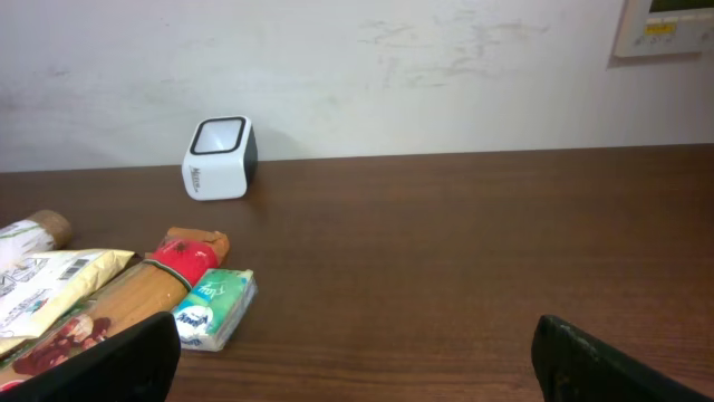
### Current distance from fingertips to the teal packet located at <212, 308>?
A) 25 cm
B) 47 cm
A

